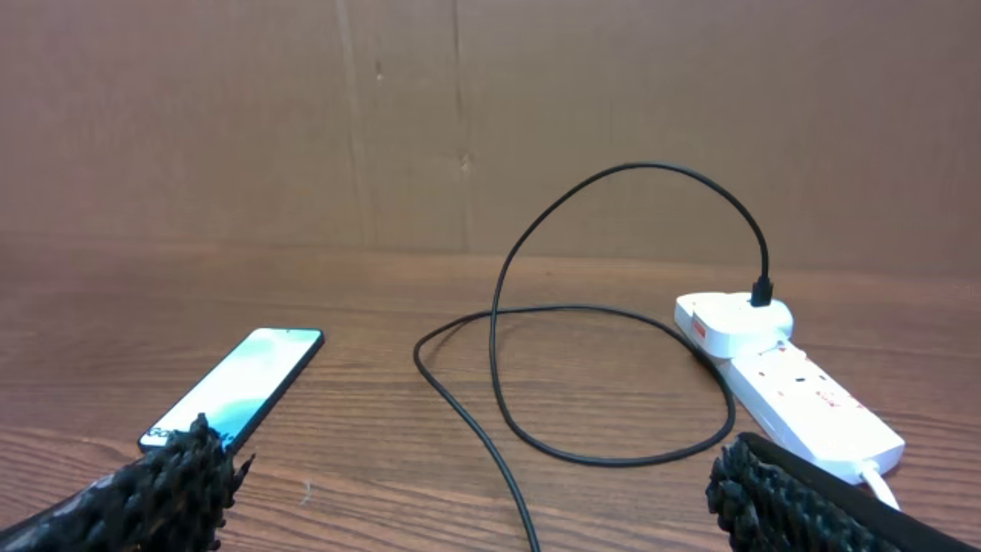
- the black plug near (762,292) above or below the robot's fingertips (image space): above
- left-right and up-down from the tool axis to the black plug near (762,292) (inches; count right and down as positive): [8, 4]
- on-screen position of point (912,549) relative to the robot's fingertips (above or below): below
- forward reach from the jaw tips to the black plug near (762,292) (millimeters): 267
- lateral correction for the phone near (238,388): left
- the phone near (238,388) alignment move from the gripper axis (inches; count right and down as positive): [-8, 7]
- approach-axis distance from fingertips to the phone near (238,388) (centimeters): 25
